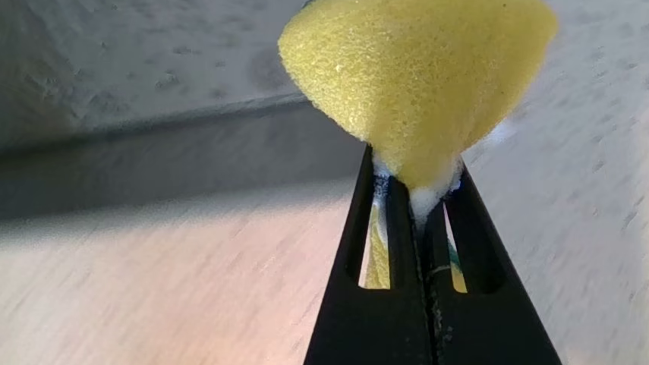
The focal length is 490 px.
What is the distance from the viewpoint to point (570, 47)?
162 millimetres

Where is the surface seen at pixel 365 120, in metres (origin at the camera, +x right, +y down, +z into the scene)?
(0.009, -0.013, 0.101)

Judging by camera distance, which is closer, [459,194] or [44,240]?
[459,194]

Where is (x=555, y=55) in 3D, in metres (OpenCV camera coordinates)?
(0.084, -0.046, 0.169)

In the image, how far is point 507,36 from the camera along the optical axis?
9.1 cm

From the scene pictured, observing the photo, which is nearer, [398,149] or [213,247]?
[398,149]

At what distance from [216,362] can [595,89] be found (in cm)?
20.0

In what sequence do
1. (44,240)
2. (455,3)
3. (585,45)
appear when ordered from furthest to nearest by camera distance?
(44,240) → (585,45) → (455,3)

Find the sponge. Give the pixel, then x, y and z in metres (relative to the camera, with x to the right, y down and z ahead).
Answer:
(418, 59), at (0.018, -0.024, 0.093)

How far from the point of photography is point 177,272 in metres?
0.22

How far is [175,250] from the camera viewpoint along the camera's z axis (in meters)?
0.22

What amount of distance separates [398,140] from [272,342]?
0.15m

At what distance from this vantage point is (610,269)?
0.606ft

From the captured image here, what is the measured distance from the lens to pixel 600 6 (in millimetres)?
156

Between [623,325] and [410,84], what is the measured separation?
0.535ft

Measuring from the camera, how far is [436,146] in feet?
0.33

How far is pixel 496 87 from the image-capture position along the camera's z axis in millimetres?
96

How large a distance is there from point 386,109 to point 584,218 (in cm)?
12.3
